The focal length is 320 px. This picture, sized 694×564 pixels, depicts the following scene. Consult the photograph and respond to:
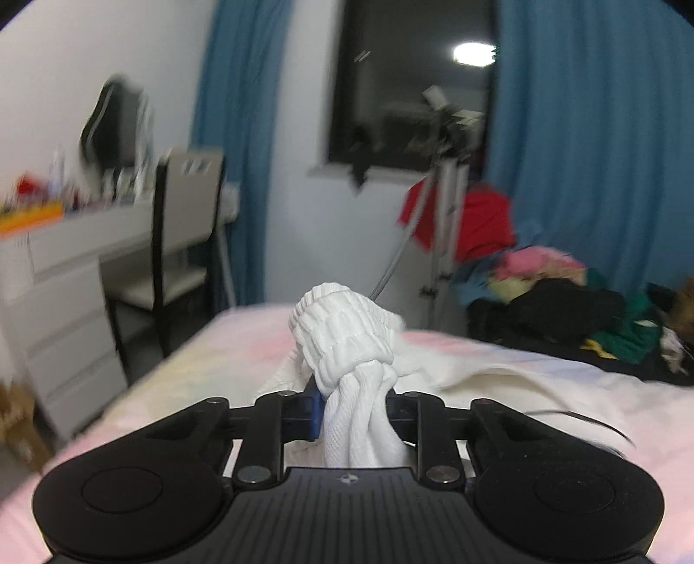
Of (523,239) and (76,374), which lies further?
(523,239)

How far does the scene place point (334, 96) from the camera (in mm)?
1425

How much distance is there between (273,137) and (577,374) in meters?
1.69

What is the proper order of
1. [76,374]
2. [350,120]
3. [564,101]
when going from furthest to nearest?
[350,120], [564,101], [76,374]

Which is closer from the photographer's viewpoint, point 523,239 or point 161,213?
point 161,213

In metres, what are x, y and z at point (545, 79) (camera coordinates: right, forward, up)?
(0.850, 0.976, 0.970)

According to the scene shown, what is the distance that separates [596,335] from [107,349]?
5.465 ft

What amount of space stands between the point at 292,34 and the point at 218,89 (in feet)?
1.67

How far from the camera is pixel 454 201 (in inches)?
40.99

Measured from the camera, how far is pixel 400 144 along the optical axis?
149.8 cm

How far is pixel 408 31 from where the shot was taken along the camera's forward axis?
49.18 inches

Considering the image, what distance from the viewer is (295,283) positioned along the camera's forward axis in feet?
5.87

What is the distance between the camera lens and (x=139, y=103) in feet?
3.54

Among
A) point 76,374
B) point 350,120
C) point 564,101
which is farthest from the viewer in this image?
point 350,120

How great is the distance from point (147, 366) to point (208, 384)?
1322mm

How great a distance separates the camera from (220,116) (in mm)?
1438

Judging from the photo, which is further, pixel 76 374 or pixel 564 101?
pixel 564 101

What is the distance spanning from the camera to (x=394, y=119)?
146.6 centimetres

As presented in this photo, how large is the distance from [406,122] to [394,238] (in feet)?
2.03

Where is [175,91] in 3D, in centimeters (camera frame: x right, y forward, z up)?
(-94.1, 128.0, 112.3)

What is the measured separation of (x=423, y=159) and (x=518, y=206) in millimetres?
527

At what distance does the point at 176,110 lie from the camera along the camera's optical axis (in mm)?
1349

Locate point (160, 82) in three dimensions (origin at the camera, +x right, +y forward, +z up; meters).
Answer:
(-0.972, 1.154, 1.113)
